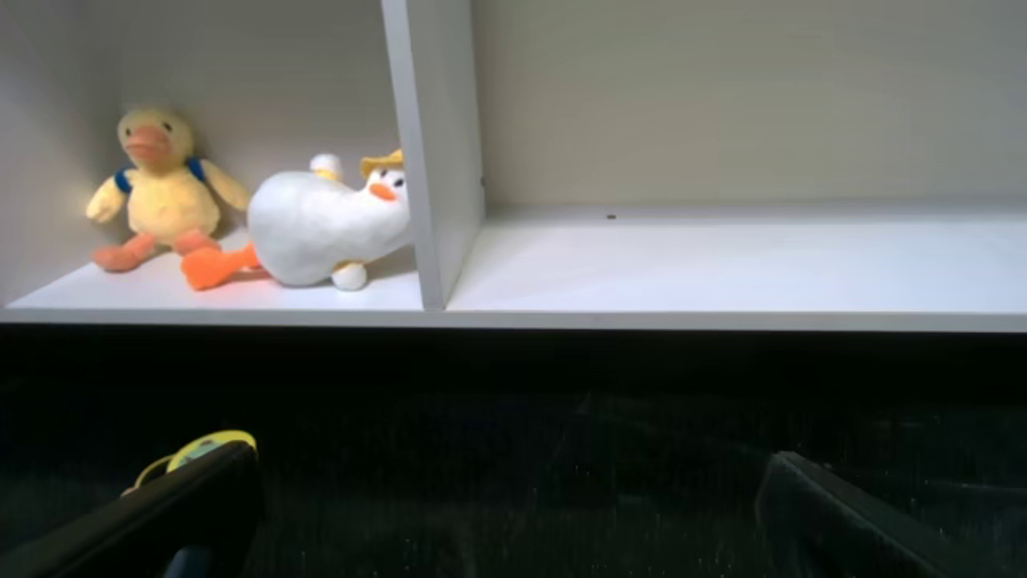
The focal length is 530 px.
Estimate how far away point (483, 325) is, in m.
0.320
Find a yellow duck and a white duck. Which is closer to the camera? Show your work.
Yellow duck: at (162, 187), depth ≈ 40.9 cm
White duck: at (326, 227), depth ≈ 33.2 cm
Depths: 33.2 < 40.9
Closer to the camera: white duck
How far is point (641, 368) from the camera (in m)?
0.399
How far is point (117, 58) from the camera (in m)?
0.423
